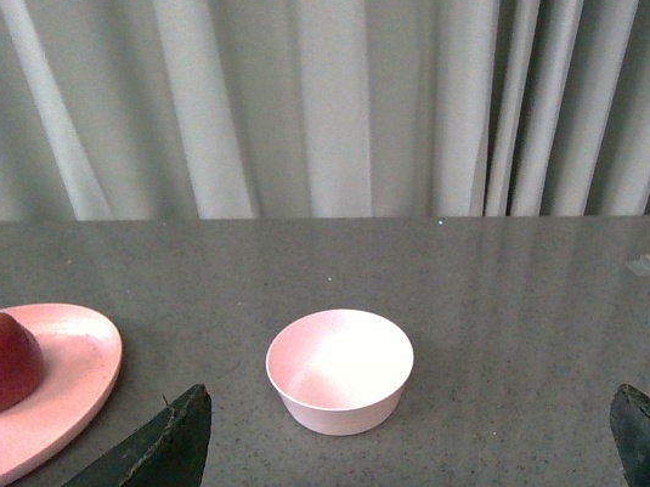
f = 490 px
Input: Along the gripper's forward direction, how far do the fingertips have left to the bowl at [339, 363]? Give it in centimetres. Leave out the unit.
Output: 28.7
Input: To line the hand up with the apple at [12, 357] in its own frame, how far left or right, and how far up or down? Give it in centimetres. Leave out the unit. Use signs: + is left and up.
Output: [30.7, -17.9]
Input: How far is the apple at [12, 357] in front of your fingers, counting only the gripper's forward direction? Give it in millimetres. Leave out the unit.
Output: 240
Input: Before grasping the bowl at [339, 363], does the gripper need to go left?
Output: Yes
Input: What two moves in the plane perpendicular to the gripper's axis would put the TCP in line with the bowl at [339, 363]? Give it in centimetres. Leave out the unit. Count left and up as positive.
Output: [3.9, -22.1]
